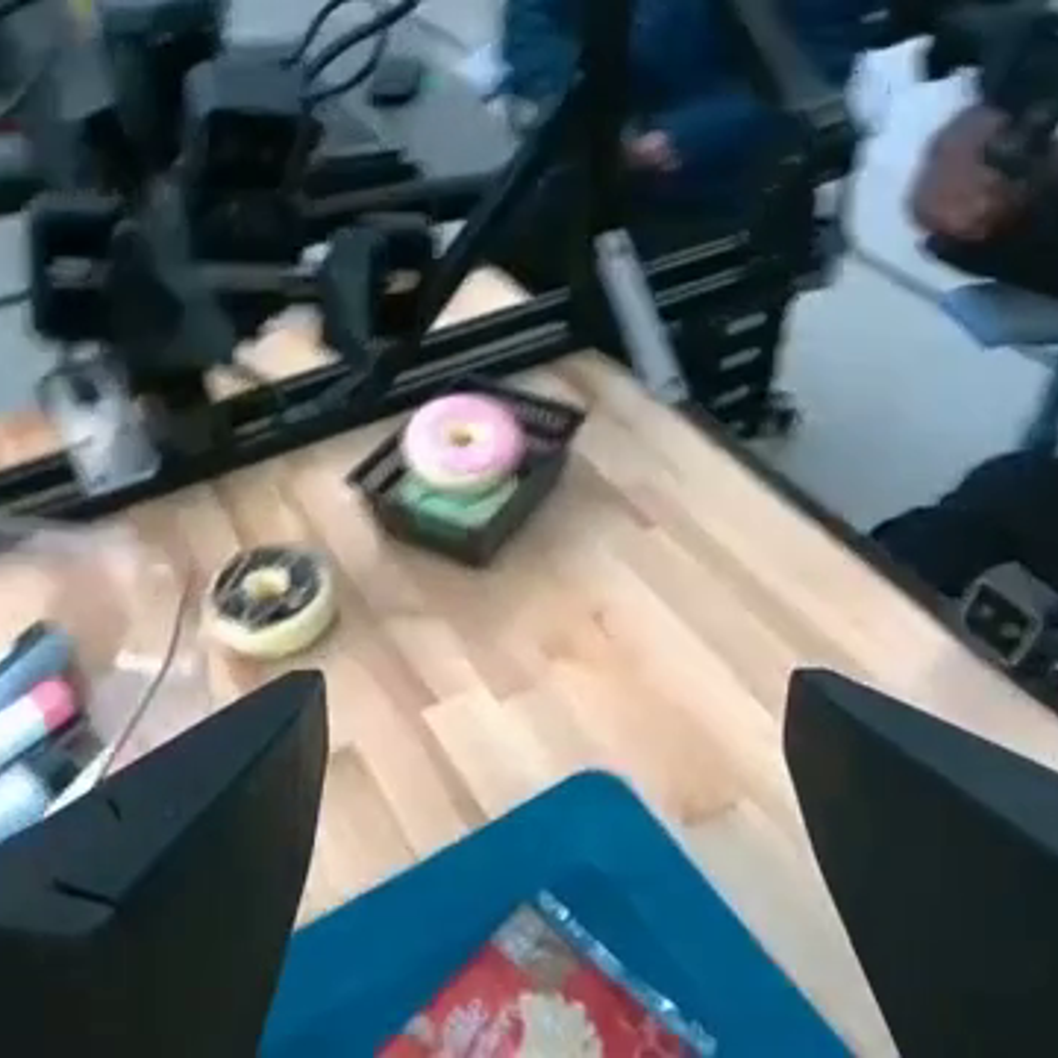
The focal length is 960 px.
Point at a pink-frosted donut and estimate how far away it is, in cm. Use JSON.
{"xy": [462, 442], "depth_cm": 66.7}
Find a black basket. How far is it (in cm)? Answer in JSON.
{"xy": [548, 421], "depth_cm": 70.5}
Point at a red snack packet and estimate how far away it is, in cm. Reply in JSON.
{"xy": [542, 1000], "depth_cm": 42.6}
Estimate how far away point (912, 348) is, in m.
2.38
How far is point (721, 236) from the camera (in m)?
0.96
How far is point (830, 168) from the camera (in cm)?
86.0
